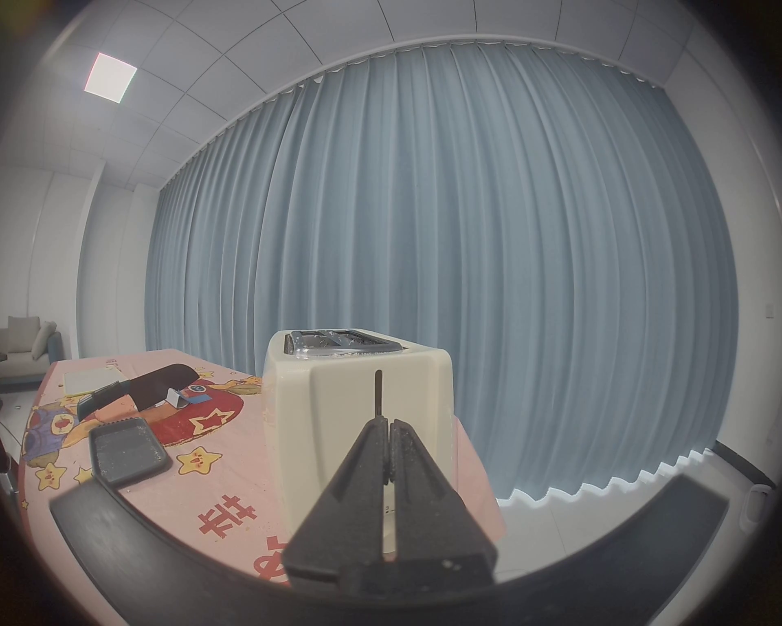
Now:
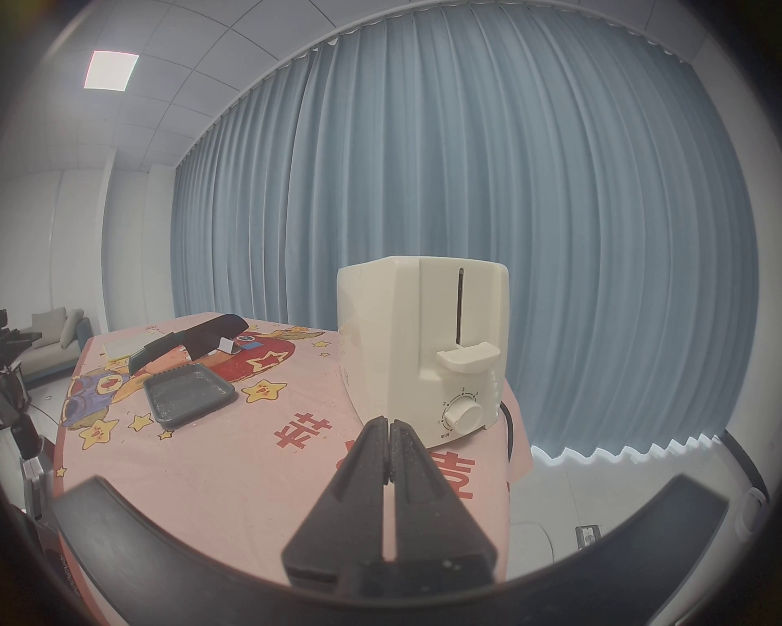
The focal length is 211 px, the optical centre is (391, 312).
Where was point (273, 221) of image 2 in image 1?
[246, 257]
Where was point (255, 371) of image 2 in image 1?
[195, 433]
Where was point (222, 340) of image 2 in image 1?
[170, 391]
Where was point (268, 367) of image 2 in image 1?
[209, 429]
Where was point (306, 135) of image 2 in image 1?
[284, 171]
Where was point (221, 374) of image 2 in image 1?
[159, 434]
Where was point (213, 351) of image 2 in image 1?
[161, 402]
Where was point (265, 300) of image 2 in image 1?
[232, 338]
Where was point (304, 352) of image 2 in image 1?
[250, 413]
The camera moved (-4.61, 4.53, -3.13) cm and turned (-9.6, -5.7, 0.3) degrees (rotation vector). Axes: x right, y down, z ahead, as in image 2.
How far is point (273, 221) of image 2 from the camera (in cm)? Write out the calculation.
In image 1: (246, 257)
Lens distortion: too large to triangulate
Depth by eye: about 117.8 cm
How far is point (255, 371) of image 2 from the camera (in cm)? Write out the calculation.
In image 1: (195, 433)
Lens distortion: too large to triangulate
Depth by eye: about 30.1 cm
